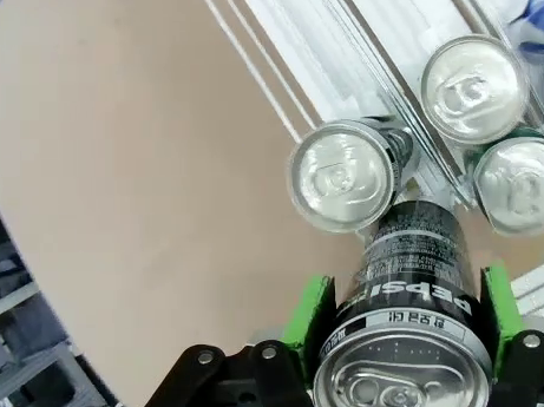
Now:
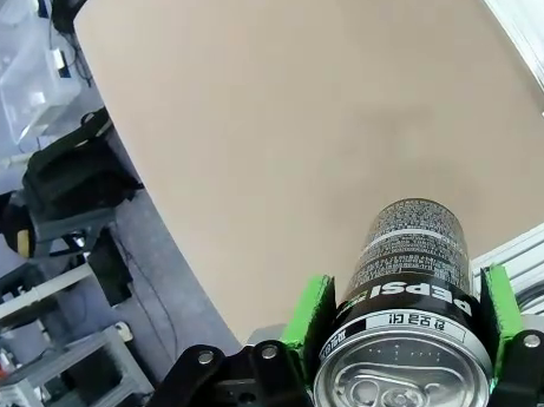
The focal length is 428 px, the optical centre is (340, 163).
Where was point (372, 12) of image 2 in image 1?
[185, 103]
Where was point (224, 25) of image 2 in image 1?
[59, 111]
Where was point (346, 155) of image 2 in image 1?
[175, 255]
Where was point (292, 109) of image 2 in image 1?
[122, 204]
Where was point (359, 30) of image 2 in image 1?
[173, 124]
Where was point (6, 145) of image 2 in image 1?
out of view
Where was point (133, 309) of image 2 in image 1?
hidden
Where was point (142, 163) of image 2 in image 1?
[17, 239]
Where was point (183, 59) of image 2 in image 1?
[32, 143]
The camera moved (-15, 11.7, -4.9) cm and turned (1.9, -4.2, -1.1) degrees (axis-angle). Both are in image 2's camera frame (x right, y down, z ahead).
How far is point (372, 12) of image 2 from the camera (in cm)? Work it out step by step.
Same point in image 1: (185, 103)
Lens distortion: too large to triangulate
Depth by eye ≈ 44.1 cm
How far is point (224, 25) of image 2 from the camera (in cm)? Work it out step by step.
Same point in image 1: (59, 111)
Lens distortion: too large to triangulate
Depth by eye ≈ 49.2 cm
